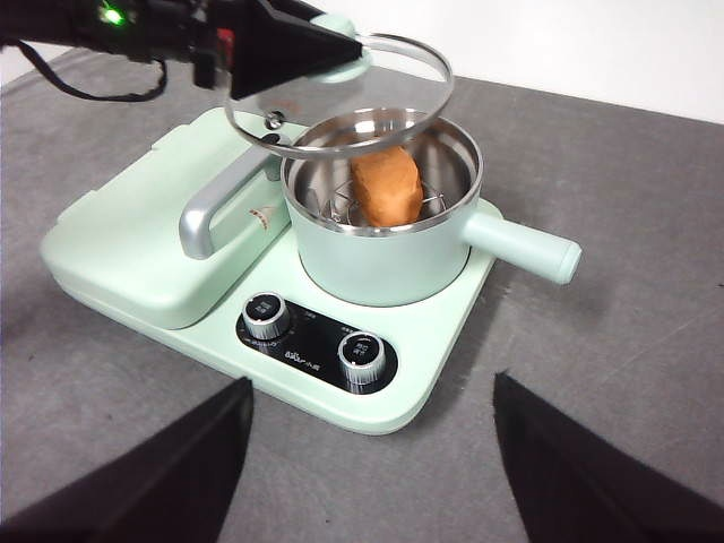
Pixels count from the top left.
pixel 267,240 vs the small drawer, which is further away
not in this picture
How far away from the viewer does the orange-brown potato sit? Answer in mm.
386mm
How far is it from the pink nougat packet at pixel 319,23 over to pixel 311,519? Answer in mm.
pink nougat packet not found
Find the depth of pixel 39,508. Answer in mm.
71mm
